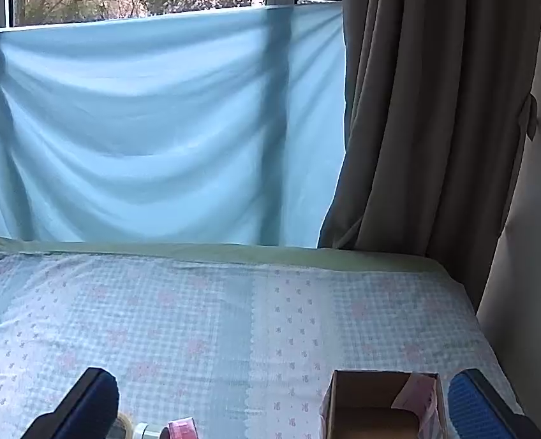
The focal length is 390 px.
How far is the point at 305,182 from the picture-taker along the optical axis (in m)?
1.185

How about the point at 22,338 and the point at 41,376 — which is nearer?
the point at 41,376

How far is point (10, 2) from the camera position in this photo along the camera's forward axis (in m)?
0.932

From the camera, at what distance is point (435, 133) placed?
2.871ft

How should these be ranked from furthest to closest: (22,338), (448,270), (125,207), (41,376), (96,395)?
(125,207)
(448,270)
(22,338)
(41,376)
(96,395)

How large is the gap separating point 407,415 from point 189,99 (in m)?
0.956

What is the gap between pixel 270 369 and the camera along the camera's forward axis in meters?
0.681

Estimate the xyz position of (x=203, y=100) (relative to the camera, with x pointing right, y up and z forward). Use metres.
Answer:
(-0.189, 0.340, 1.070)

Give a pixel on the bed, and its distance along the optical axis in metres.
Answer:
(217, 311), 0.811 metres

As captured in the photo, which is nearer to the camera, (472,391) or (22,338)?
(472,391)

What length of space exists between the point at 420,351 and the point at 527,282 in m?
0.365

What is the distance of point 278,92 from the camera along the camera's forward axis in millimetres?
1057

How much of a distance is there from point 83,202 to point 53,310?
522 mm

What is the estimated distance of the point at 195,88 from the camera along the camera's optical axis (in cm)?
105.3

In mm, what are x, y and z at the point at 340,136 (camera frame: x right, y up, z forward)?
(201, 244, 1113)

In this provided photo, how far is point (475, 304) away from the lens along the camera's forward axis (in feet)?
3.362

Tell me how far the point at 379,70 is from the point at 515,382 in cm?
82.5

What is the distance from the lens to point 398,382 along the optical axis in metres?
0.555
